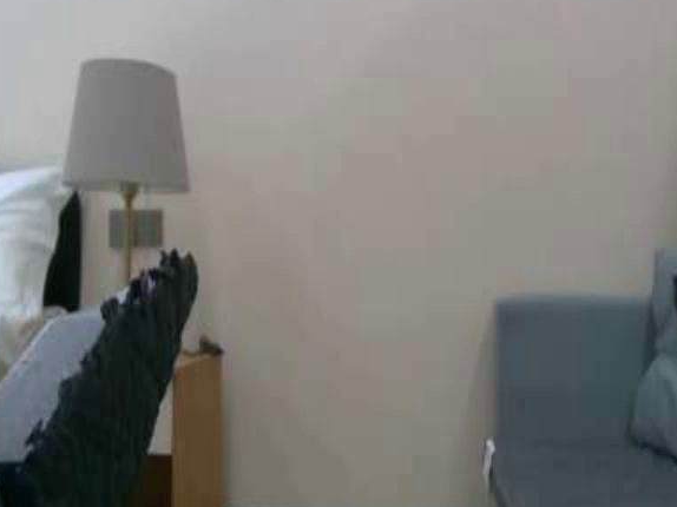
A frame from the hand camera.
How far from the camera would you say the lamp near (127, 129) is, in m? 1.494
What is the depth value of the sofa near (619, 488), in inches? 43.1
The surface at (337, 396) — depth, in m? 1.765
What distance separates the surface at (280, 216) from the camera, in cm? 180.3
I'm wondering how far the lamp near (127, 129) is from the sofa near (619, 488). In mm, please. 1301
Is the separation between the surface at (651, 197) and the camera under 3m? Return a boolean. true
